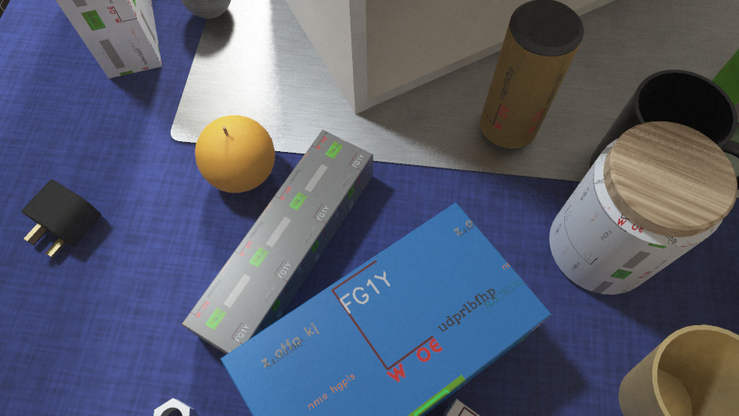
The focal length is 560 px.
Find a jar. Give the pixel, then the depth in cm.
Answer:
(642,206), 34.1 cm

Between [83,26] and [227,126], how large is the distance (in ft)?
0.553

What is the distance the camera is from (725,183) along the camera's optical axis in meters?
0.348

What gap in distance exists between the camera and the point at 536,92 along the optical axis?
1.410ft

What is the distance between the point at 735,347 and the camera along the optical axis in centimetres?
36.1

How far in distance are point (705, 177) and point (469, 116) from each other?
0.725 ft

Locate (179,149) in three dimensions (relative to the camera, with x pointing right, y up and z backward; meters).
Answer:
(-0.176, 0.054, -0.515)

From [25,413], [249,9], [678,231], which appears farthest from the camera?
[249,9]

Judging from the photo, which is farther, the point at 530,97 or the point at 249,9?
the point at 249,9

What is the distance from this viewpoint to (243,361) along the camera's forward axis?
14.19 inches

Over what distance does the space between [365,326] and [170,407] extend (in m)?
0.162

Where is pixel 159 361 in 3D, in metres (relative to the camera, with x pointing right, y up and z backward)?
(-0.163, -0.119, -0.434)

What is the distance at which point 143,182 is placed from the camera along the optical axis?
19.72 inches

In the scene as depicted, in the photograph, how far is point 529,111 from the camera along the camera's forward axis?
1.481 feet

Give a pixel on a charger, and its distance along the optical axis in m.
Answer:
(59, 216), 0.448 m

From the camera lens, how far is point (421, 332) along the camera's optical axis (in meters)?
0.368

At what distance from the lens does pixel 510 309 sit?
0.373 m

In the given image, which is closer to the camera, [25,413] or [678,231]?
[678,231]

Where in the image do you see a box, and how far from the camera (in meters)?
[282, 244], 0.432 meters

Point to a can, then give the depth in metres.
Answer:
[529,71], 0.410 metres

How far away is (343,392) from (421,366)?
2.05 inches
